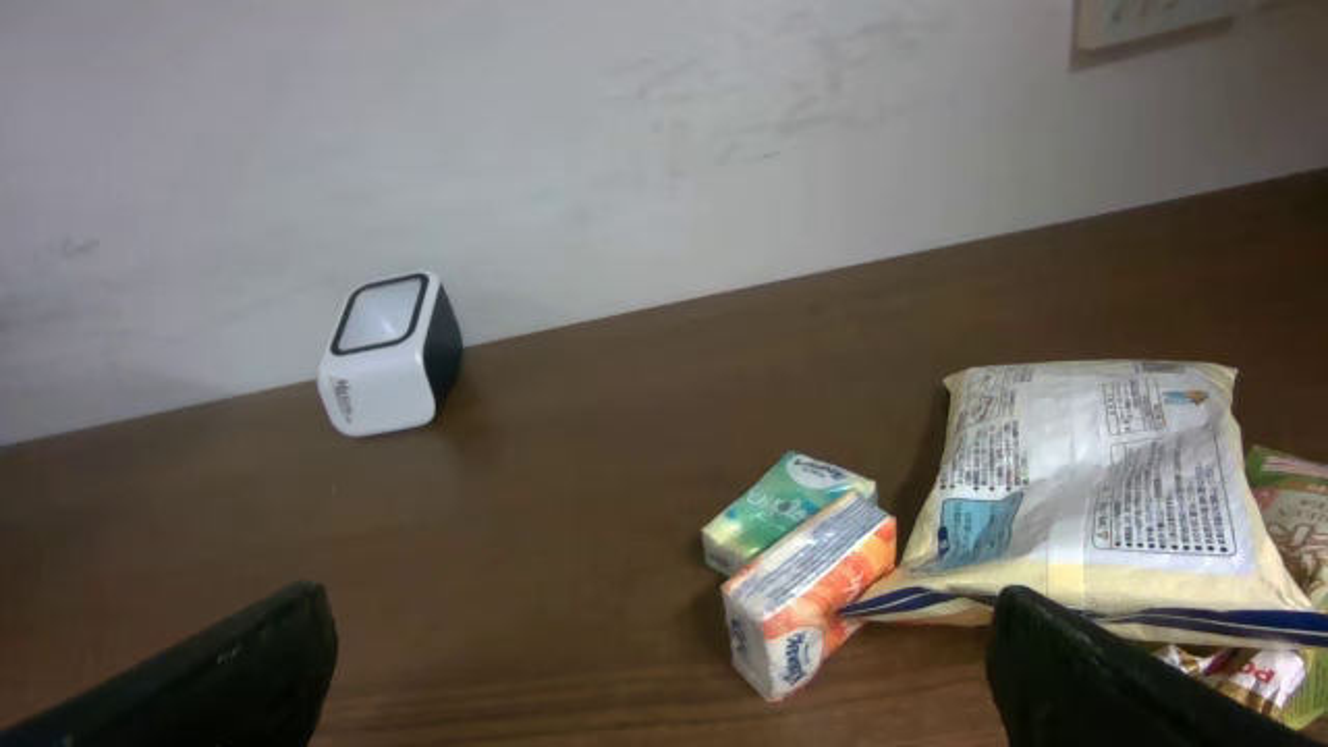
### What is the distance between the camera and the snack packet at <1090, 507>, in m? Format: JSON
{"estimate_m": 0.23}

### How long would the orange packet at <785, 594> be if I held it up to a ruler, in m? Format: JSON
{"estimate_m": 0.08}

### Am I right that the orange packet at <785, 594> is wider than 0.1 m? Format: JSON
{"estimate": false}

